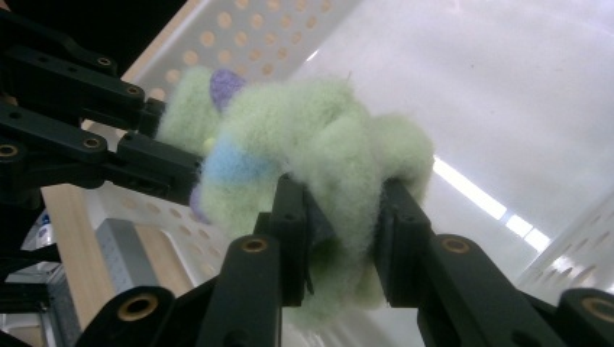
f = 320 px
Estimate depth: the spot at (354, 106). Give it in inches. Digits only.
3.4
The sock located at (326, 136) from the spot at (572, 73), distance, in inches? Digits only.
6.3
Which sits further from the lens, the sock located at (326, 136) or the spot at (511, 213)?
spot at (511, 213)
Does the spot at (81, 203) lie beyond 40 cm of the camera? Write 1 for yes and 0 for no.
0
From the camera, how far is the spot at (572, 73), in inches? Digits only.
6.3
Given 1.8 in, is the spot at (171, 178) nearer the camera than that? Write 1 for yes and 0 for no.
0
